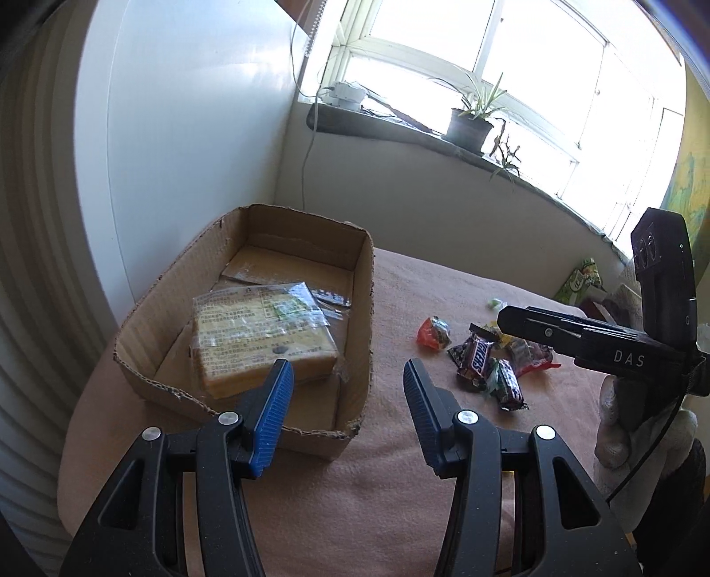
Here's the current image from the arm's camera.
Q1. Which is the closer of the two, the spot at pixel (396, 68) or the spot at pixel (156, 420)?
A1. the spot at pixel (156, 420)

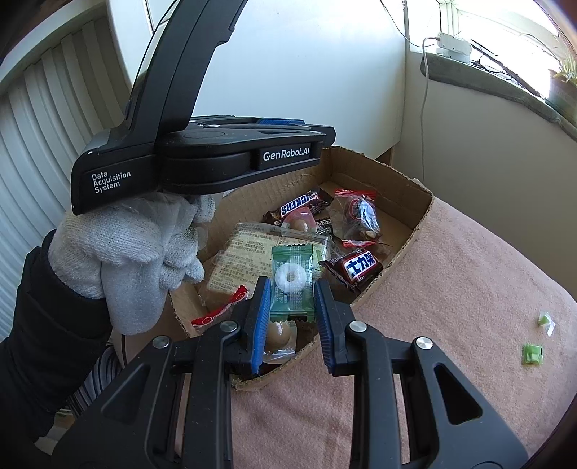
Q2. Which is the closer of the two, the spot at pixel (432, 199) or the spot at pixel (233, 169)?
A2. the spot at pixel (233, 169)

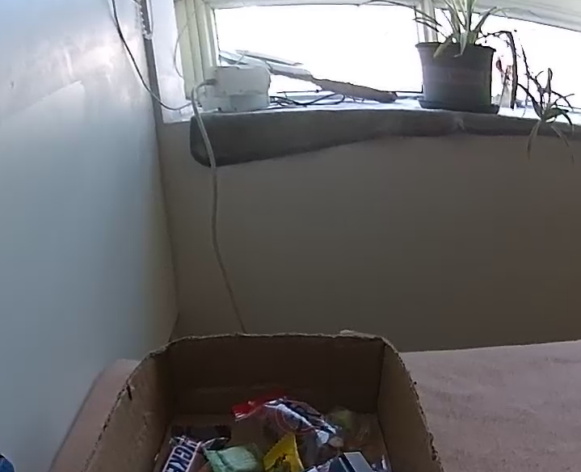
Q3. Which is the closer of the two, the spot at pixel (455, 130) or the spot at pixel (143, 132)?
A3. the spot at pixel (143, 132)

